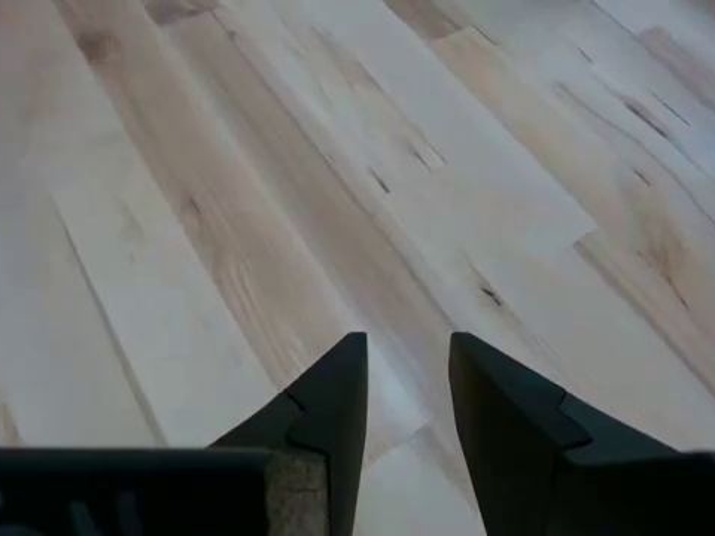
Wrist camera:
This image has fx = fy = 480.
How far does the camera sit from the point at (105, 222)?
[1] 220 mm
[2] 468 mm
1
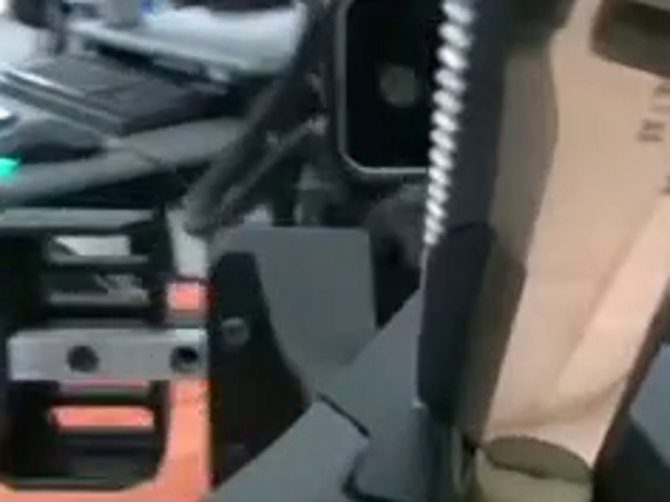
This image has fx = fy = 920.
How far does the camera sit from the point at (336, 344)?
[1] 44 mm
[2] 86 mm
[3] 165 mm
3
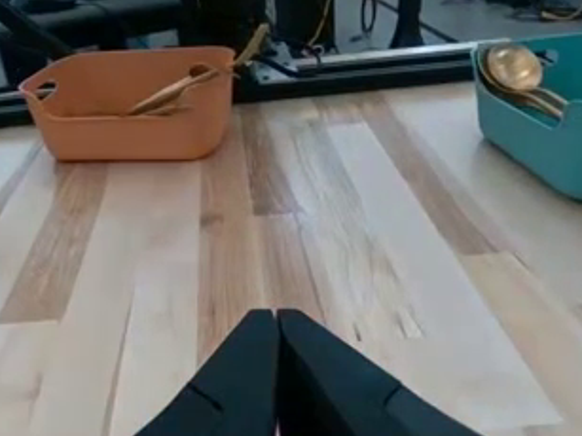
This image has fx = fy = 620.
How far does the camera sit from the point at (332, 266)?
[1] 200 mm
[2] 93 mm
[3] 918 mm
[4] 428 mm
4
